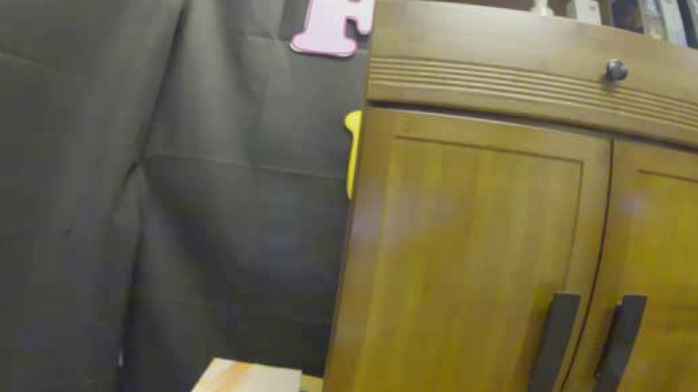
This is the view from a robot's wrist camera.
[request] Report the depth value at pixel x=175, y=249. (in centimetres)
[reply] Around 101.6 centimetres.
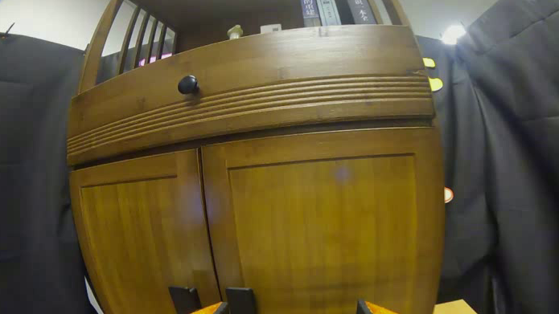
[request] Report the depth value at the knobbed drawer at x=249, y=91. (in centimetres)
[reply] Around 29.1 centimetres.
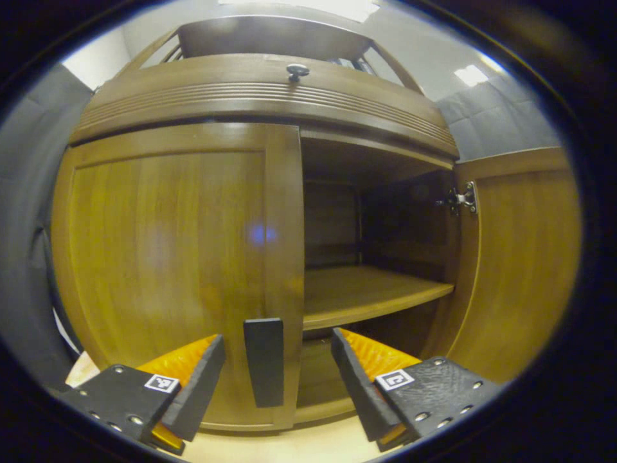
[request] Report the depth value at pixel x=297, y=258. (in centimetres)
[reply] Around 18.3 centimetres.
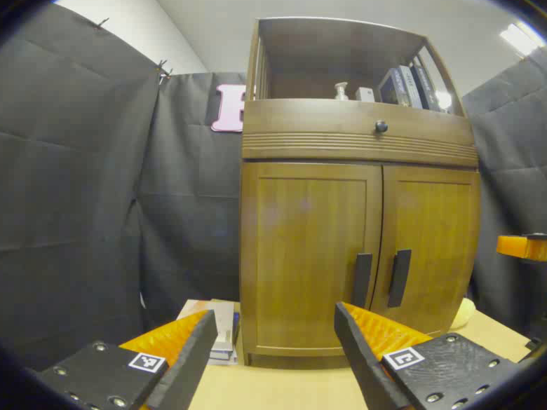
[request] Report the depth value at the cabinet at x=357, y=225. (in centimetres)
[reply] Around 43.5 centimetres.
